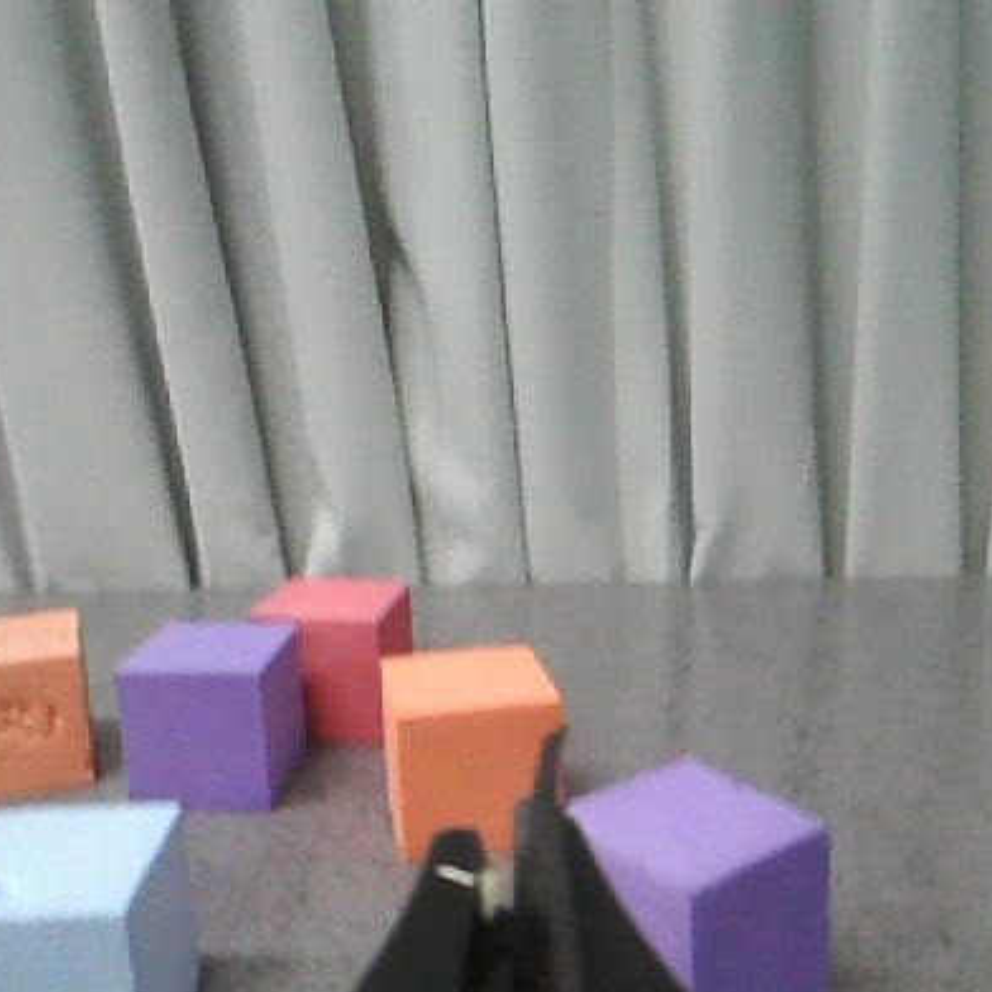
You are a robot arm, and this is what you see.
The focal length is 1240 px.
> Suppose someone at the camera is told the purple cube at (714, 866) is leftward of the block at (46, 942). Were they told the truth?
no
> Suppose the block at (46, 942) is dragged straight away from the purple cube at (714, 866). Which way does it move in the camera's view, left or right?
left
